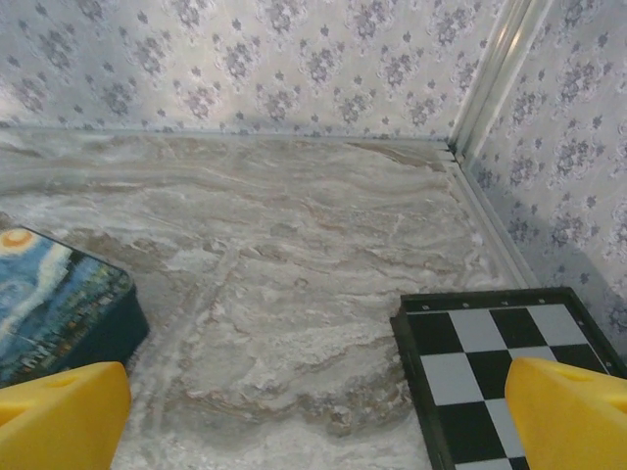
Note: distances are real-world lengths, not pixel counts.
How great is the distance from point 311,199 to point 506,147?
313mm

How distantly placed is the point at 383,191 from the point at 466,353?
259 mm

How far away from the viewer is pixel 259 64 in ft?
1.746

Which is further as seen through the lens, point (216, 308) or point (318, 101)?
point (318, 101)

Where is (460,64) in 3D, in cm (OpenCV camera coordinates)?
(21.8, -25.6, 56.7)

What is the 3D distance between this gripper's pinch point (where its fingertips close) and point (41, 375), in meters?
0.232

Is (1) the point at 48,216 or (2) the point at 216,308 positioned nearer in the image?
(2) the point at 216,308

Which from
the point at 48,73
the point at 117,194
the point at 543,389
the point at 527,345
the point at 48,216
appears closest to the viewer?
the point at 543,389

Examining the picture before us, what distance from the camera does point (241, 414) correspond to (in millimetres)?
306

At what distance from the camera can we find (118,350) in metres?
0.304

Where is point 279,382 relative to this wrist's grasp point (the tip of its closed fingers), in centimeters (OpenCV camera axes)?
(-3.1, 9.1, 23.4)

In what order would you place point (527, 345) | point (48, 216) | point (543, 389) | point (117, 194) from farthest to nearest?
point (117, 194), point (48, 216), point (527, 345), point (543, 389)

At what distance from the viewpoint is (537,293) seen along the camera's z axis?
14.59 inches

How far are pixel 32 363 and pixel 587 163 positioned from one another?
549 millimetres

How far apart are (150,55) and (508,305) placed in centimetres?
52.8

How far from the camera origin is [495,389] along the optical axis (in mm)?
300

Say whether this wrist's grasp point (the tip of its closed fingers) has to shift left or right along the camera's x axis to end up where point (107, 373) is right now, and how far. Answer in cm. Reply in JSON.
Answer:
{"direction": "left", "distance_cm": 4.8}

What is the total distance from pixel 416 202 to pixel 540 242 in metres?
0.169

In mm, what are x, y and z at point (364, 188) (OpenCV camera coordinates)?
(68, -64, 520)

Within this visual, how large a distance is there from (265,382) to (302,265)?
0.437 ft

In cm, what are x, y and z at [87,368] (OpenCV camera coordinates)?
(-5.2, 3.0, 8.6)

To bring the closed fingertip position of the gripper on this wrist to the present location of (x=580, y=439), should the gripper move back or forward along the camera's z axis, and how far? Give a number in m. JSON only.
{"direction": "back", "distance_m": 0.023}

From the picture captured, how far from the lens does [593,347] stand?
0.336m

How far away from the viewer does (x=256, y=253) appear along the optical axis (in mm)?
422

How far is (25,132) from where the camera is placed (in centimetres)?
52.4

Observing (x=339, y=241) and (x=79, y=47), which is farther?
(x=79, y=47)

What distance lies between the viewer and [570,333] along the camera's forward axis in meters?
0.343
